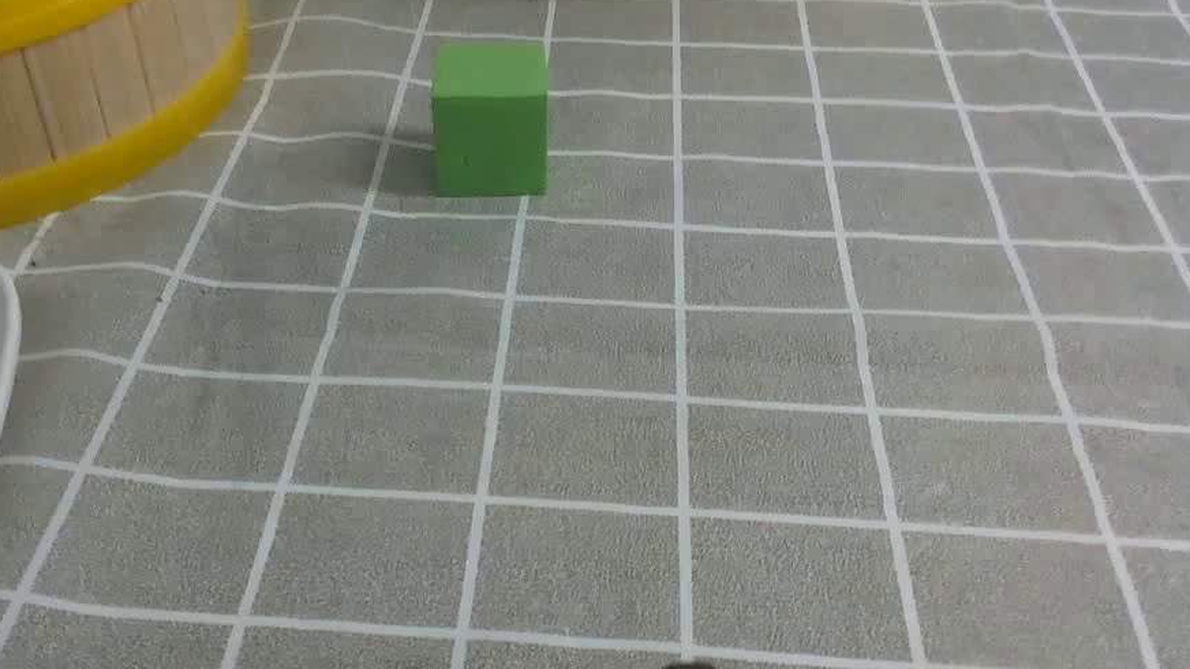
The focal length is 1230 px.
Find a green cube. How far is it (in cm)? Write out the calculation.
Location: (490, 116)
Edges: (489, 41), (489, 197)
Span in the image = 197 − 41 = 156 px
Physical span ≈ 4.6 cm
Depth = focal length × physical span / span in the image = 1230 × 4.6 / 156 = 36.3 cm
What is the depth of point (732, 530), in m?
0.276
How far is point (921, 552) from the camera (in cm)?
27.1
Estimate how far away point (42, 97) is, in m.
0.346
